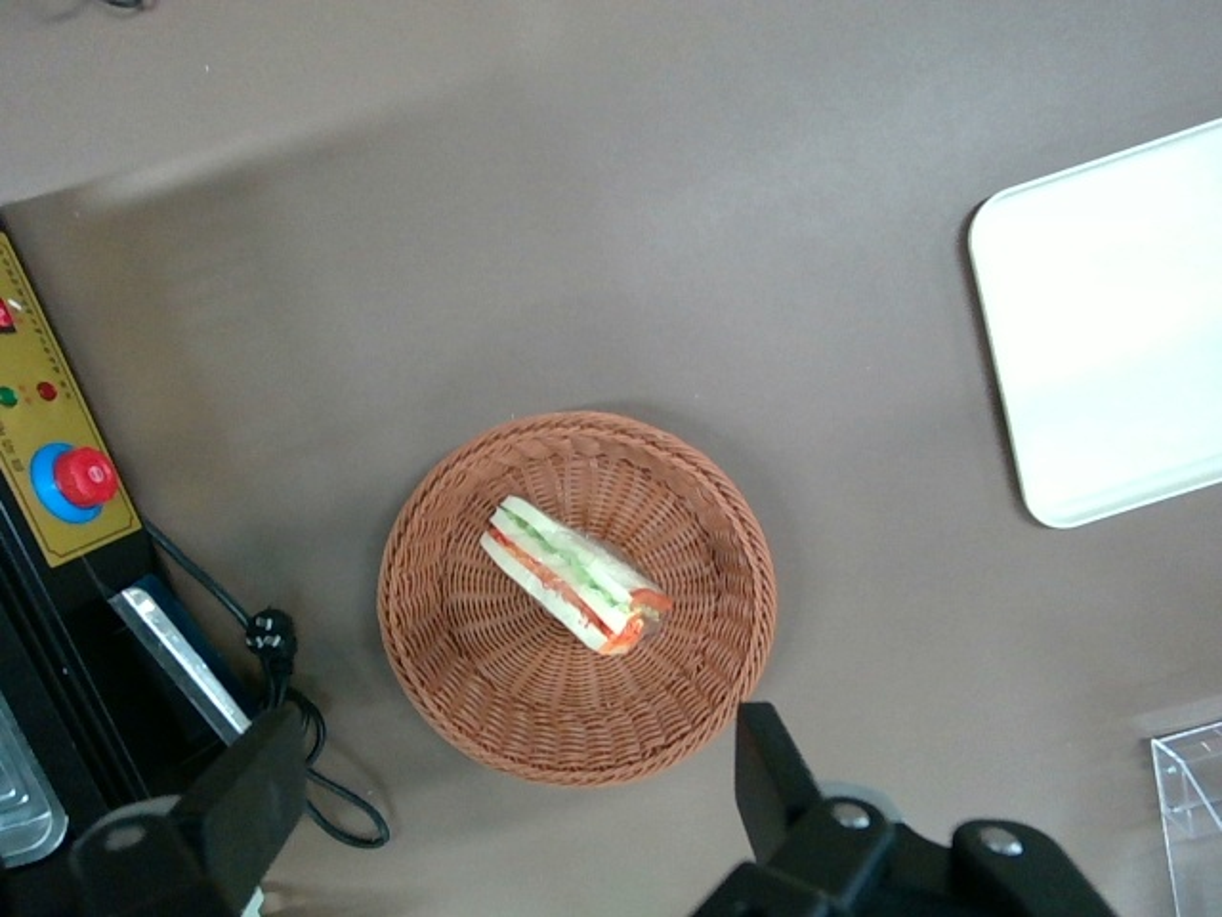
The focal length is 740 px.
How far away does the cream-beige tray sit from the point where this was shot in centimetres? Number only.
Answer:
55.5
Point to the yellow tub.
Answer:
yellow tub not visible
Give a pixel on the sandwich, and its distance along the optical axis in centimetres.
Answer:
(569, 572), 50.7 centimeters
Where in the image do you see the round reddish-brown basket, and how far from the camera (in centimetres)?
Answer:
(459, 671), 57.6 centimeters
